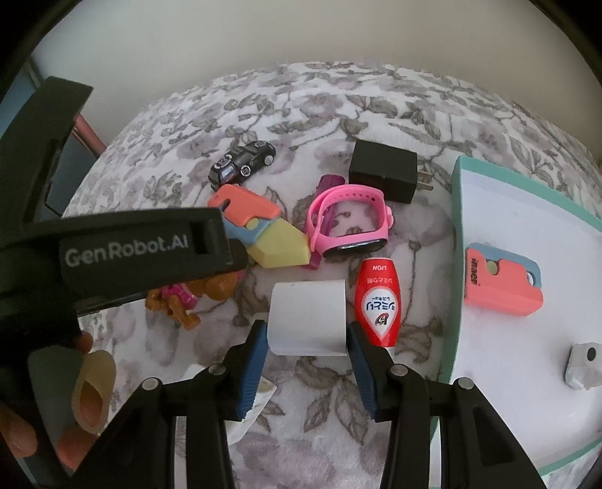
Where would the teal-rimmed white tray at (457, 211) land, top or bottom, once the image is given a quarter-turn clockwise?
Bottom.
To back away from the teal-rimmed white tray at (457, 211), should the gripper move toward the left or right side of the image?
Left.
